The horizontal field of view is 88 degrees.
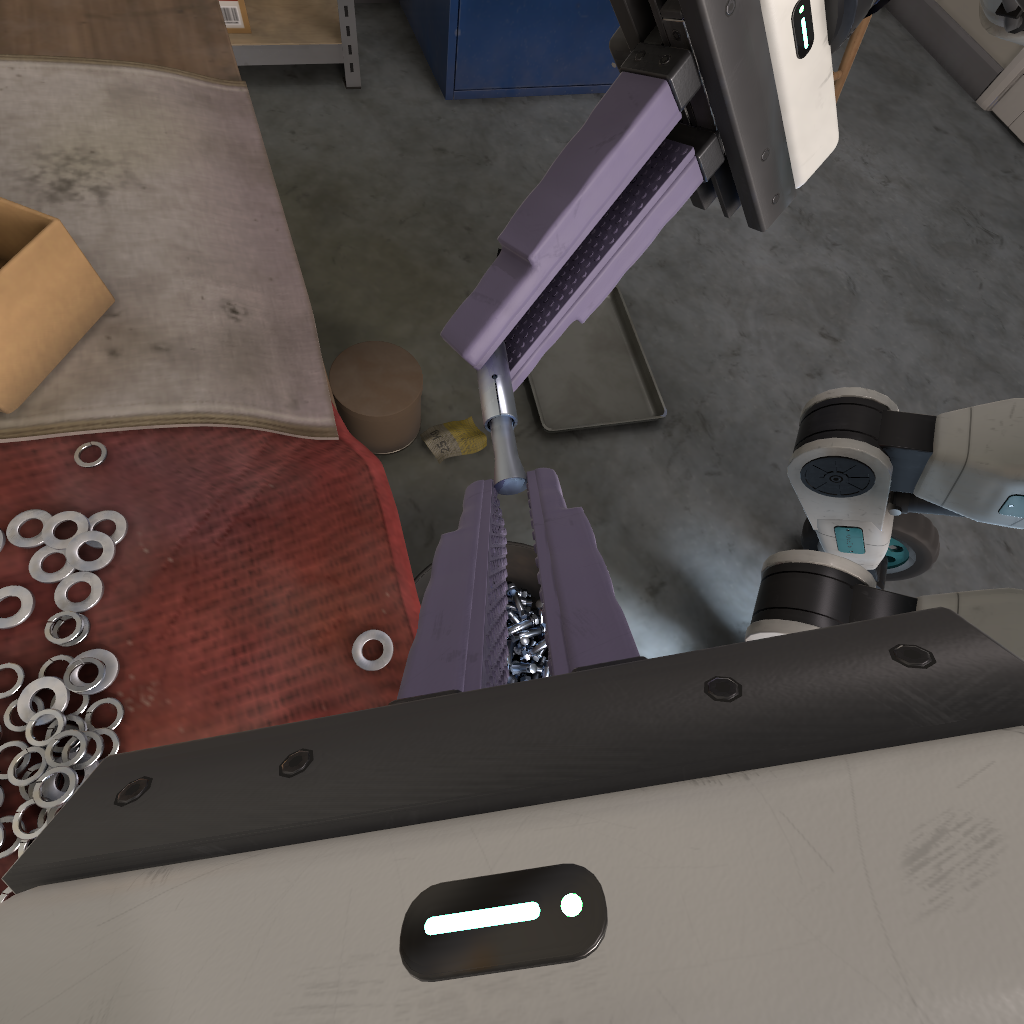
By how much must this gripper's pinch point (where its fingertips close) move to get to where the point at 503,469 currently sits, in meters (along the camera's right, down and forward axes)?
(-0.005, -0.012, -0.010)

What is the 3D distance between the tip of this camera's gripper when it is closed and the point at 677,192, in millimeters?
143

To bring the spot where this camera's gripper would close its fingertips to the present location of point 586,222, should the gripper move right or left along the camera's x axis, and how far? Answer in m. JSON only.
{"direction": "right", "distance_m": 0.027}

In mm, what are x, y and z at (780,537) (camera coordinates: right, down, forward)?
(542, 51, 1062)

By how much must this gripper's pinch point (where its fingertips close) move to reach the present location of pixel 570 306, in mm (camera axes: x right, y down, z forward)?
(23, -84, 15)

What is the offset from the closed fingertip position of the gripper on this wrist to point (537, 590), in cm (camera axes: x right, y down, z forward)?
(4.2, 13.9, 69.6)

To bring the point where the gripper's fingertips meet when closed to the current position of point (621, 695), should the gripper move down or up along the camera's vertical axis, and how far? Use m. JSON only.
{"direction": "down", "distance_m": 0.029}

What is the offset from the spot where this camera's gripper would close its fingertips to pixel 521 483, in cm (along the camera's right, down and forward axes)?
(0.2, -0.7, -0.8)

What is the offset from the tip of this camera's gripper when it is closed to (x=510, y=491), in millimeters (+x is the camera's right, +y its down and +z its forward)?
(-2, -4, -3)

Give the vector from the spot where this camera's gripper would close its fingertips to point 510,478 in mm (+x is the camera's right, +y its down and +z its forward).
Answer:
(-2, -9, -12)

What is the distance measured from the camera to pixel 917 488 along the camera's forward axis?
0.679 m

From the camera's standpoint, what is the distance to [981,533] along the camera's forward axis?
3.781ft

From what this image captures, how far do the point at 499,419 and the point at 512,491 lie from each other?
0.030 meters

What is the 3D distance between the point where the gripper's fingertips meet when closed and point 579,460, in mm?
861

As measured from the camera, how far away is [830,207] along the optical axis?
152.5cm

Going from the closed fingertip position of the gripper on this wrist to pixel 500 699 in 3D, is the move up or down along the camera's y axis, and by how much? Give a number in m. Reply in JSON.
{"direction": "down", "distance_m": 0.031}

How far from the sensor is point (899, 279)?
1449mm

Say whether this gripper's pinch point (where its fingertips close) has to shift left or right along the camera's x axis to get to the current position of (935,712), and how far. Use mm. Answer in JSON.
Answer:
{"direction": "right", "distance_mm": 46}
